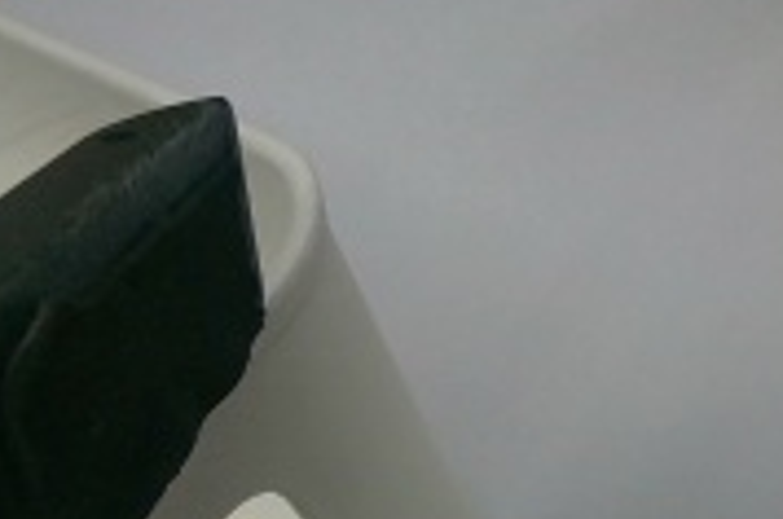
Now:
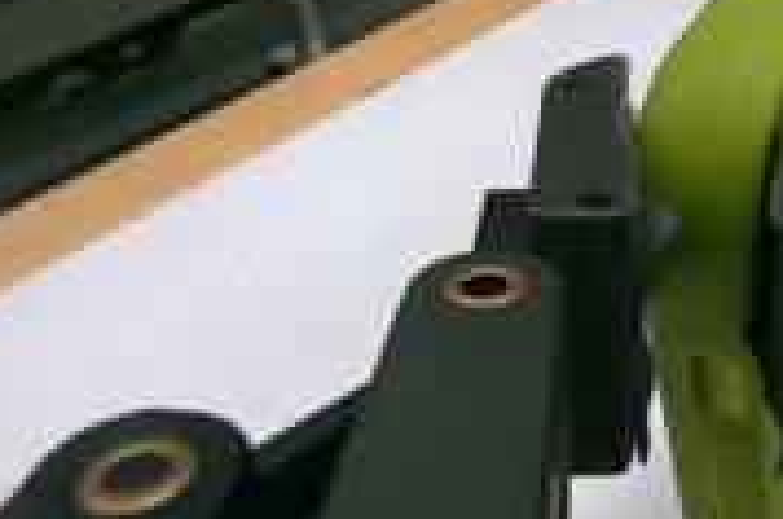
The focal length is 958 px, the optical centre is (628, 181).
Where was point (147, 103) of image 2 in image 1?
out of view
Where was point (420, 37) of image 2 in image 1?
out of view
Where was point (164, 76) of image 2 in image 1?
out of view
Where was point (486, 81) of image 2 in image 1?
out of view
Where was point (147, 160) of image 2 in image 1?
out of view
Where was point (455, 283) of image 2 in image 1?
on the gripper
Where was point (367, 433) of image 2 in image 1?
on the gripper
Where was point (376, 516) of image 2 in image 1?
on the gripper
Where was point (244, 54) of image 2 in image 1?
out of view
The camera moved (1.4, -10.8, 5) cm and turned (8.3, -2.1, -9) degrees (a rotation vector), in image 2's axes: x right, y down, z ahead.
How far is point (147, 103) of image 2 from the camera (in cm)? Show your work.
Same point in image 1: out of view, so can't triangulate
Depth by eye: about 191.6 cm
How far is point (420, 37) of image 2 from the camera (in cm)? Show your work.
Same point in image 1: out of view, so can't triangulate
Depth by eye: about 57.4 cm
